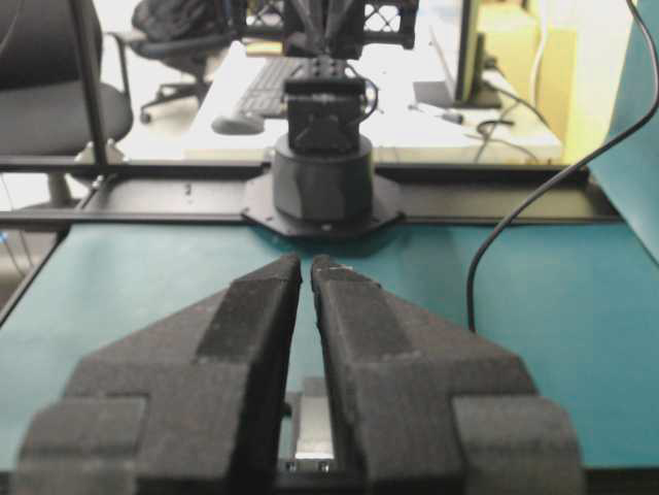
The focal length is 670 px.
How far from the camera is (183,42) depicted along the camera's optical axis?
9.854 ft

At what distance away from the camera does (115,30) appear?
2.968 metres

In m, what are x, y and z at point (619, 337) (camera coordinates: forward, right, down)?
(0.647, 0.284, 0.078)

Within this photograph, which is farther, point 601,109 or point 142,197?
point 601,109

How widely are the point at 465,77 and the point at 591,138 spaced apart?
22.68 inches

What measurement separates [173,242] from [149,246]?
27 mm

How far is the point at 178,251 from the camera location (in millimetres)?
756

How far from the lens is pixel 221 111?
124.4 cm

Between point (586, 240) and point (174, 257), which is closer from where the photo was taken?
point (174, 257)

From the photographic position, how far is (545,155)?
1.134m

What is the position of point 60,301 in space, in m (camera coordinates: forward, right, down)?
(0.663, -0.263, 0.044)

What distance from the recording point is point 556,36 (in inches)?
70.63

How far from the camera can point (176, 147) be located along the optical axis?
118.60 inches

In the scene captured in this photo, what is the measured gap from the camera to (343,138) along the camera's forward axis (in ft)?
2.305

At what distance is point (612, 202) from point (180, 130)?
2612 millimetres

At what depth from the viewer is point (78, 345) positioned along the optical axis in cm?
60.4

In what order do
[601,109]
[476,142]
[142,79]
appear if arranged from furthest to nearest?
[142,79]
[601,109]
[476,142]

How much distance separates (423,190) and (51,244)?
0.481 meters

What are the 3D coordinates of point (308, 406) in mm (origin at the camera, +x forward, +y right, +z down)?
(512, -13, 115)

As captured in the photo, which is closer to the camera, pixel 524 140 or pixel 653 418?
pixel 653 418

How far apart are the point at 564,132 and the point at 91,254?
1.550m

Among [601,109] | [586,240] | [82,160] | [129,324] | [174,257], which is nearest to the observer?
[129,324]

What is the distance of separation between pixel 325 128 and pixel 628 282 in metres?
0.373
